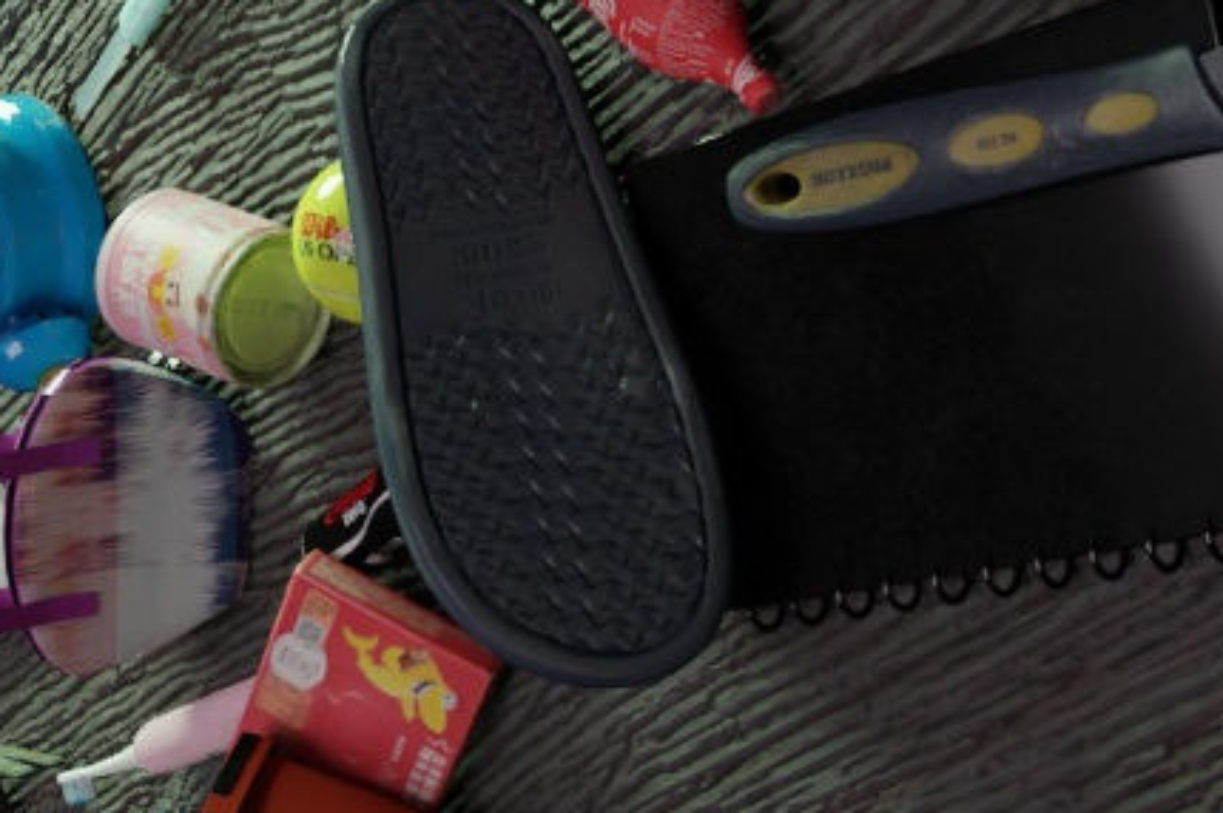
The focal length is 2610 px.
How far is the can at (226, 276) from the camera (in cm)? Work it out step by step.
Endpoints: (102, 245), (328, 332)
Actual span ≈ 9.8 cm
Span in pixels = √((328 − 102)² + (332 − 245)²) = 242 px
Distance from the camera = focal length × actual span ÷ span in pixels = 2610 × 9.8 ÷ 242 = 105.7 cm
